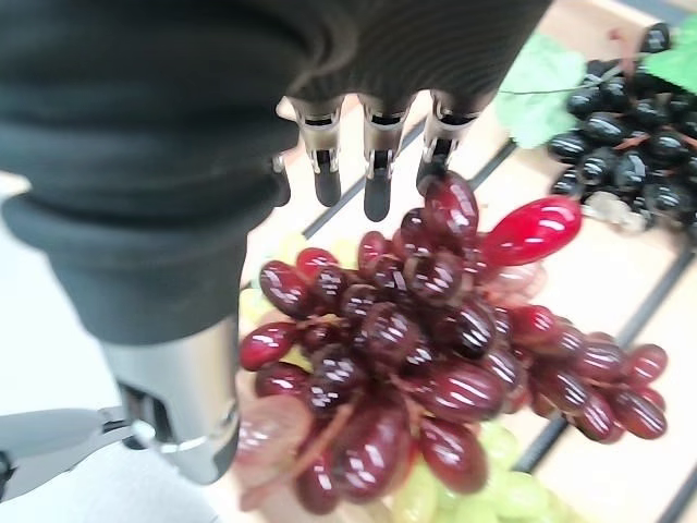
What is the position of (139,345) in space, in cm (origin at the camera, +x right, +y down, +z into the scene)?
(-3.5, 1.2, 6.3)

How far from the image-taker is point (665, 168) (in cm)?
23.4

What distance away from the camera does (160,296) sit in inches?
2.26

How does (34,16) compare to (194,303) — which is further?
(194,303)

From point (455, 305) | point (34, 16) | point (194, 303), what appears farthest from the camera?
point (455, 305)

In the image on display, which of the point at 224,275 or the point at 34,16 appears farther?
the point at 224,275

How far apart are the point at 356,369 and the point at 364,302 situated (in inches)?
1.13

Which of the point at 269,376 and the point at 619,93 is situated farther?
the point at 619,93

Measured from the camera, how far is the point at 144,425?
0.074 metres

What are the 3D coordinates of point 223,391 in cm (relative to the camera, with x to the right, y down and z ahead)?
(-2.4, 2.5, 7.7)

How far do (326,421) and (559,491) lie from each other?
0.587 feet

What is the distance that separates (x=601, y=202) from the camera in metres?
0.257

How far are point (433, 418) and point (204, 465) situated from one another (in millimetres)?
79

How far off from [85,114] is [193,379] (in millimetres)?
50

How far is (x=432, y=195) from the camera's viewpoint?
139 mm

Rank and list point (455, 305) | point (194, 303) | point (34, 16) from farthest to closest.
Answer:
point (455, 305) > point (194, 303) > point (34, 16)

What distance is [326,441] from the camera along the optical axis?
125 mm

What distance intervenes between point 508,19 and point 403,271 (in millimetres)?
83

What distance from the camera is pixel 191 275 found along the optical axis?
57mm

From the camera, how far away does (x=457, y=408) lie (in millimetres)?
116

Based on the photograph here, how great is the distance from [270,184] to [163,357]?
3.8 centimetres

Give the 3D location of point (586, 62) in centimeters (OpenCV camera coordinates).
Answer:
(19.4, -16.5, 26.2)

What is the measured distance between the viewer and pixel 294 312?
15.7 centimetres
